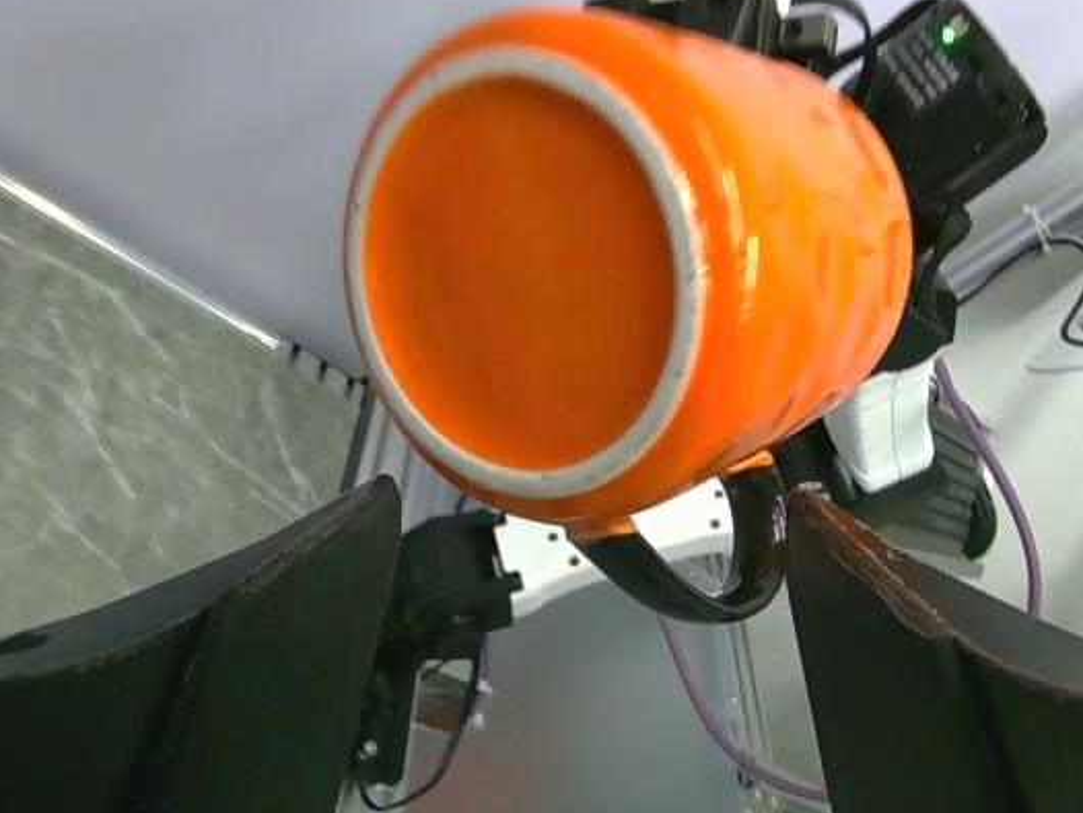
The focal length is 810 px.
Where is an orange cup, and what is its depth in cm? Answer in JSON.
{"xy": [631, 235], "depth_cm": 11.7}
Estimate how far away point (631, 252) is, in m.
0.118
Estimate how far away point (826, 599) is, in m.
0.121
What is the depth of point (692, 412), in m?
0.116
